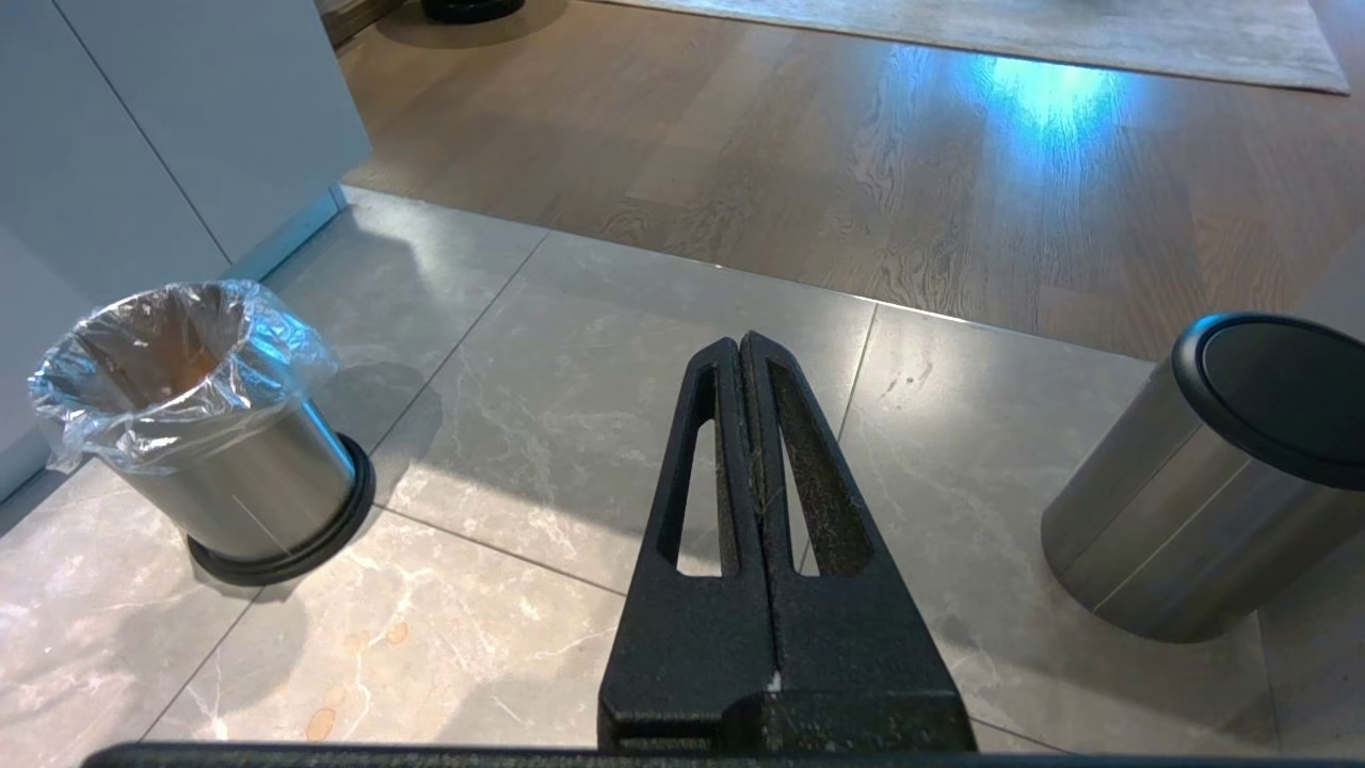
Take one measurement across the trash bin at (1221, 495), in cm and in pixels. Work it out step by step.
Physical size ≈ 35.4 cm
Endpoints: (1120, 626), (1345, 336)
Size in the image = √((1345 − 1120)² + (626 − 336)²) = 367 px
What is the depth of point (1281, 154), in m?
1.286
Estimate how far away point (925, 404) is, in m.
0.933
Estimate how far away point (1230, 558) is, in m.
0.621
